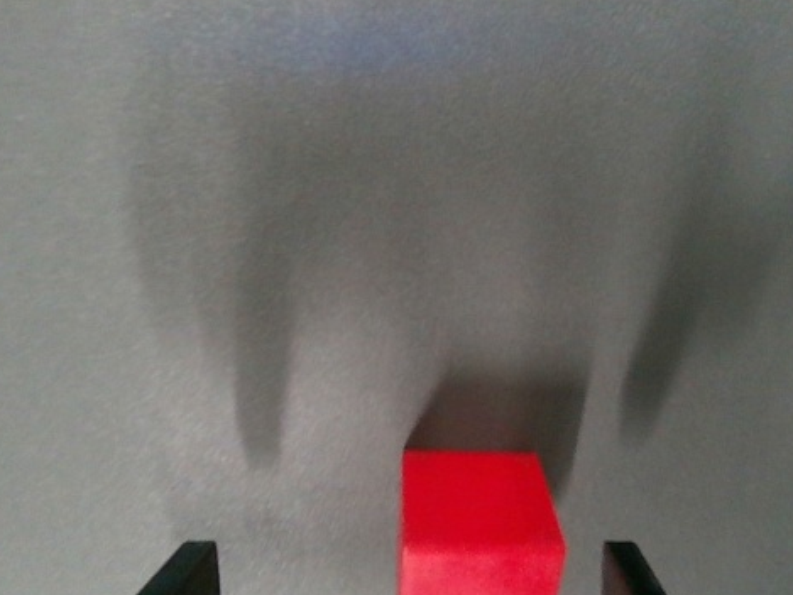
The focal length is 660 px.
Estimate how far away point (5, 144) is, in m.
0.12
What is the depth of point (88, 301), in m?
0.14
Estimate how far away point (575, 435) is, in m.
0.16
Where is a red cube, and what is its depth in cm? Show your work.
Pixel: (482, 543)
Edges: (399, 555), (561, 560)
Apparent size = sqrt((561 - 399)^2 + (560 - 555)^2) = 162 px
Actual size ≈ 3.3 cm
Depth = focal length * actual size / apparent size = 660 * 3.3 / 162 = 13.4 cm
